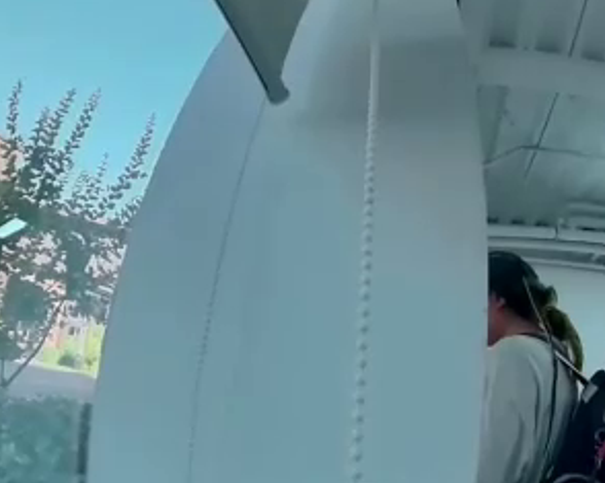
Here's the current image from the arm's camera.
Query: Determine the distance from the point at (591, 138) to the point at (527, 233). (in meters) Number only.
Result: 0.86
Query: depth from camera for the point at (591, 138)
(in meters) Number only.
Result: 1.54
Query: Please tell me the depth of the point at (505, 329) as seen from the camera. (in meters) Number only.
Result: 0.55
